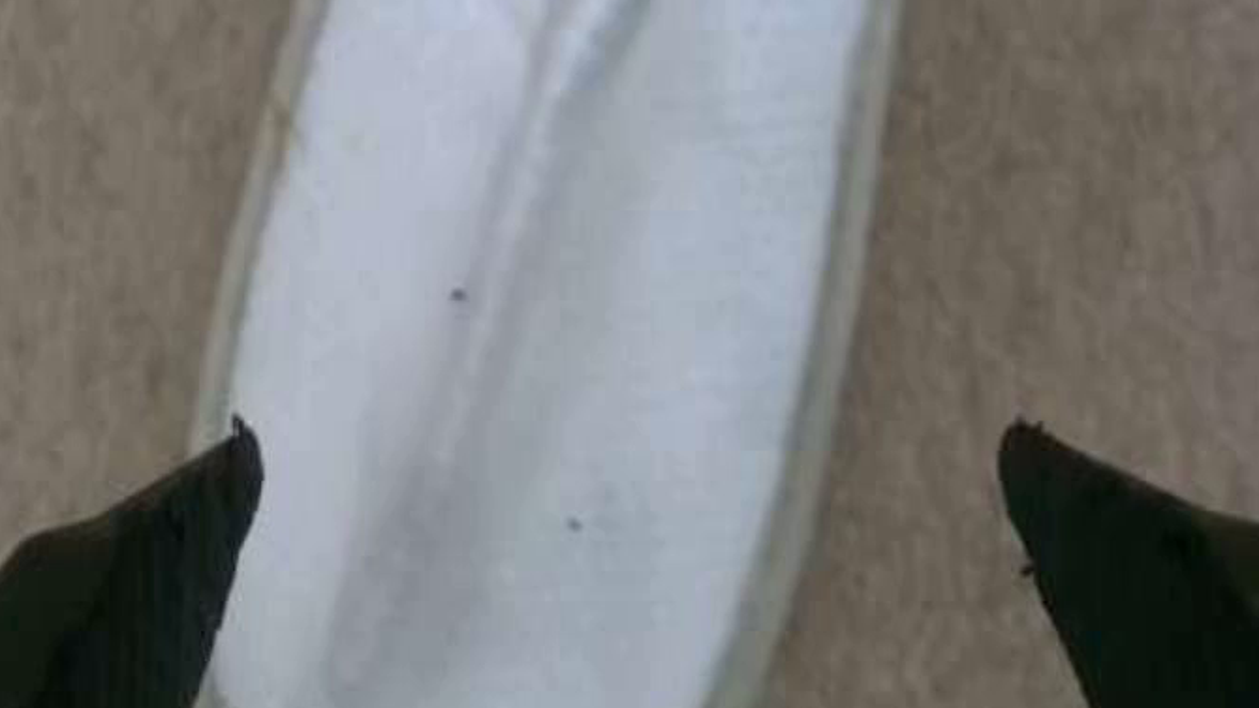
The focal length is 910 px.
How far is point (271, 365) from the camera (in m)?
0.173
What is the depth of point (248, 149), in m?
0.178
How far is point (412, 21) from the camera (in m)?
0.165
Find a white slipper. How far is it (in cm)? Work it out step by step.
Pixel: (560, 355)
Edges: (219, 313), (832, 405)
Size in pixels = sqrt((832 - 219)^2 + (405 - 313)^2) = 620 px
Actual size ≈ 12.0 cm
Depth = focal length * actual size / size in pixels = 910 * 12.0 / 620 = 17.6 cm
